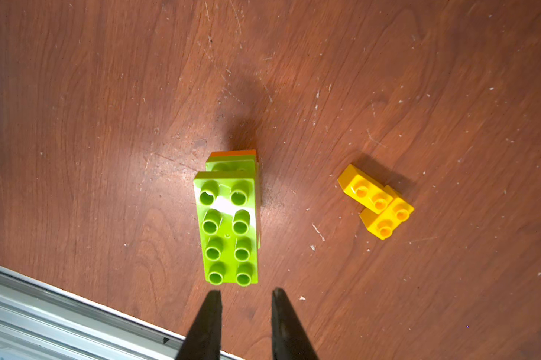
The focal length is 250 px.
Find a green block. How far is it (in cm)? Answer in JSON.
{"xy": [224, 190], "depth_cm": 13.8}
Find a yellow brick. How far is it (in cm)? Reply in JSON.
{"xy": [360, 187], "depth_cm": 17.4}
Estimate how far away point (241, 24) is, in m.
0.17
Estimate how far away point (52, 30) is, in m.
0.18
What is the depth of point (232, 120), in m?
0.19
